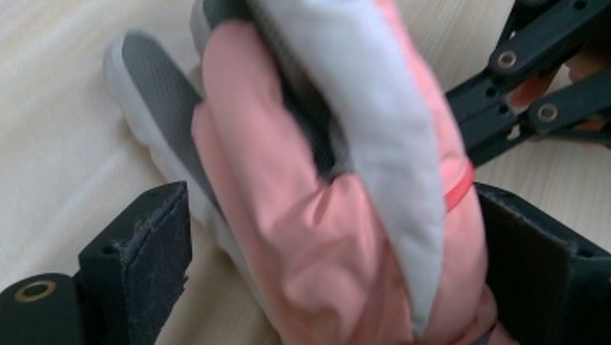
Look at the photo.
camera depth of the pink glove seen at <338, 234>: 7cm
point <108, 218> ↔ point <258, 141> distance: 8cm
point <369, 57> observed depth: 7cm
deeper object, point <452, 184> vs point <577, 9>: Point <577, 9>
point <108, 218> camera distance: 13cm
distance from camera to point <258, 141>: 8cm
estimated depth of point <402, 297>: 7cm
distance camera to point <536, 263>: 7cm
